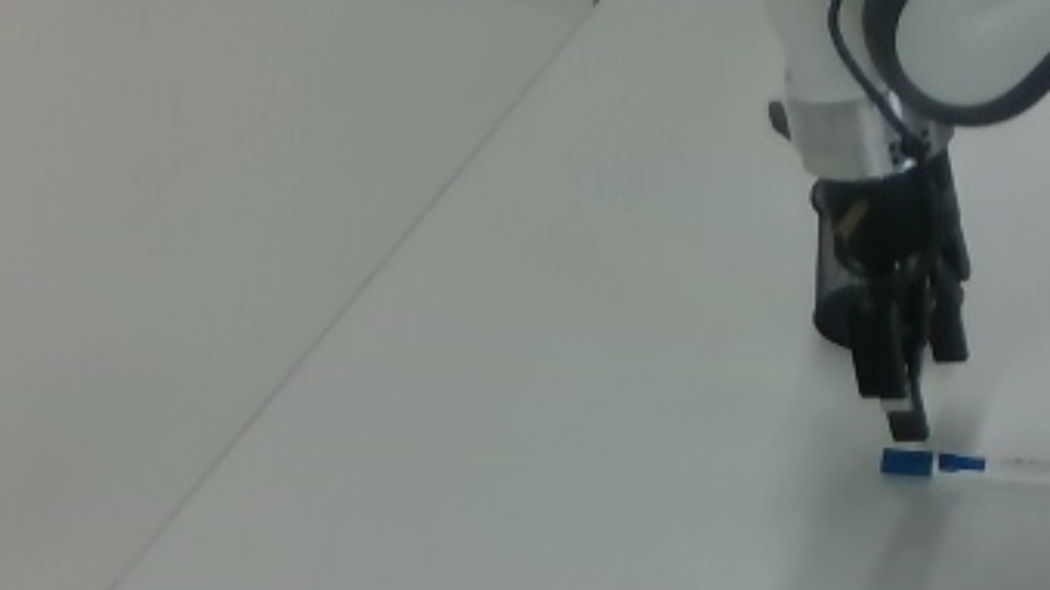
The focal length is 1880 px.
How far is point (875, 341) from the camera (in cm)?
106.7
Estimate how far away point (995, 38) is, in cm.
88.0
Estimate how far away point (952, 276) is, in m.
1.134
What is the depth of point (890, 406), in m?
1.100
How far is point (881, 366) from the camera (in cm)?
109.8
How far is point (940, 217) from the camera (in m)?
1.063
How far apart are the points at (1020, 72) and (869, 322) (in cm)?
20.5
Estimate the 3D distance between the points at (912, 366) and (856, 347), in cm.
4.0
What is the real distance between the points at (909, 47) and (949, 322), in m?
0.304
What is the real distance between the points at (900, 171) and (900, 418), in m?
0.148
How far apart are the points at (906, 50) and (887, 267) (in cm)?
19.4
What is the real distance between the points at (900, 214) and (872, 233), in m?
0.019
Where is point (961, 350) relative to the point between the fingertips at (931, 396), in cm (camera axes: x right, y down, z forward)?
2.4, -2.9, 2.3
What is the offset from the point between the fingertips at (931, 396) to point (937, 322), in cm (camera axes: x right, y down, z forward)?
0.8, -4.6, 1.9
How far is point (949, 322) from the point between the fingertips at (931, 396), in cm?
5.1
